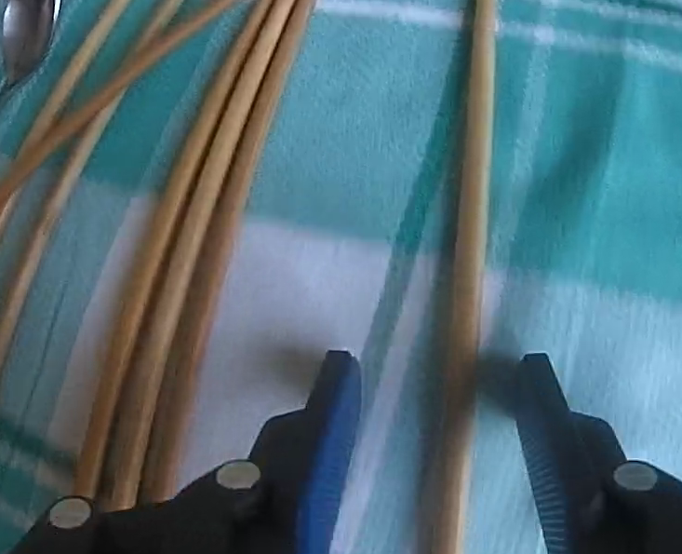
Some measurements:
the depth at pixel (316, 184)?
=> 147 millimeters
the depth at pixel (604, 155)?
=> 134 millimeters
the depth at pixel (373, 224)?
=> 141 millimeters
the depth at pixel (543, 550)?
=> 112 millimeters
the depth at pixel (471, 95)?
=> 144 millimeters
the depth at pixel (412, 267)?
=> 136 millimeters
